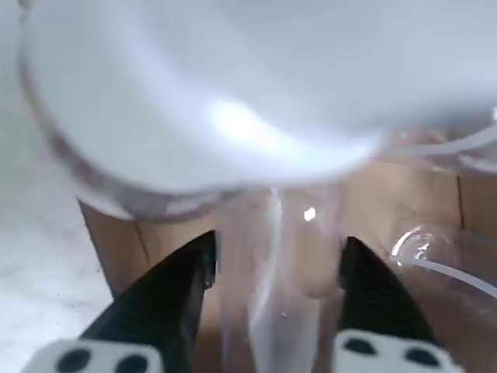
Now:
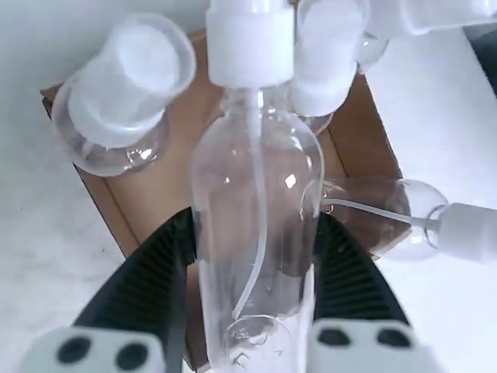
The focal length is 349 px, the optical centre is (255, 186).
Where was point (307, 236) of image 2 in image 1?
moved
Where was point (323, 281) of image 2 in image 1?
on the gripper
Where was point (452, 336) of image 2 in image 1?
out of view
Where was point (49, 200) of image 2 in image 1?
[42, 144]
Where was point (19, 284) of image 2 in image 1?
out of view
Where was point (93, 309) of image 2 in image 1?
on the gripper
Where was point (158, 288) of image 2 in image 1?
on the gripper
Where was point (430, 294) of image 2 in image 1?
out of view
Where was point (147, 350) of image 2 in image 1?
on the gripper
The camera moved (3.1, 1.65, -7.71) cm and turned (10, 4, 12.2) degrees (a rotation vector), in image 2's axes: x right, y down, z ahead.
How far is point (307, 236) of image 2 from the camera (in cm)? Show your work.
Same point in image 1: it moved, so can't triangulate
Depth ≈ 12.4 cm
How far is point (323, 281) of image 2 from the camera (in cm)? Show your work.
Same point in image 1: it moves with the camera, so can't triangulate
Depth ≈ 10.0 cm
